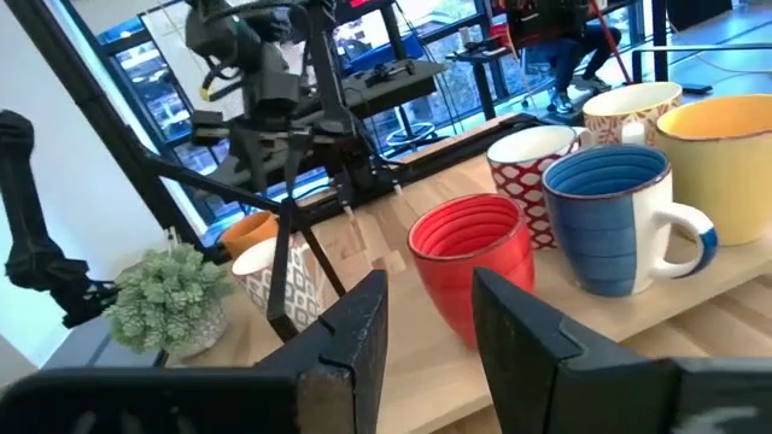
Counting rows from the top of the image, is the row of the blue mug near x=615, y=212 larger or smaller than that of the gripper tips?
The row number is smaller for the blue mug near x=615, y=212.
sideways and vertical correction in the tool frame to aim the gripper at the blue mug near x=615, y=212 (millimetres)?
Go 139 millimetres to the right and 33 millimetres down.
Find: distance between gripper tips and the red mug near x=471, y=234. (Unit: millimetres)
About 227 millimetres.
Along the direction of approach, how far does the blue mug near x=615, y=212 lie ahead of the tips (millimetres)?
It's 151 millimetres.
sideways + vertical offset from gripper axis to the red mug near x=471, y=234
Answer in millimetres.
The alignment correction needed for the red mug near x=471, y=234 in gripper coordinates is 55 millimetres to the right and 73 millimetres down.
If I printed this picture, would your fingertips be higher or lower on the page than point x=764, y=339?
In the picture, the fingertips appear higher than point x=764, y=339.
